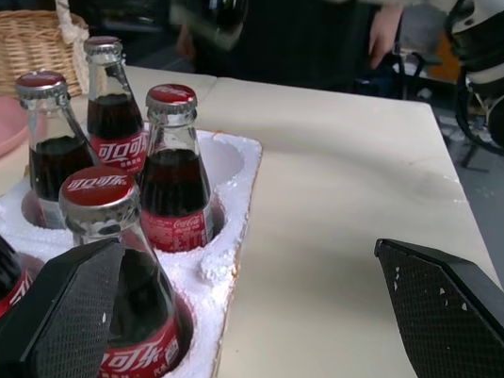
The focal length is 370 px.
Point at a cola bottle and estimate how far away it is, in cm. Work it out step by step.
Position in the image: (60, 152)
Endpoints: (29, 153), (89, 144)
Apparent size = √((89 − 29)² + (153 − 144)²) = 61 px
Physical size ≈ 3.7 cm
Depth = focal length × physical size / apparent size = 370 × 3.7 / 61 = 22.4 cm
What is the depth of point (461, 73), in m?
0.335
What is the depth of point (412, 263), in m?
0.085
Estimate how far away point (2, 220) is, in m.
0.247
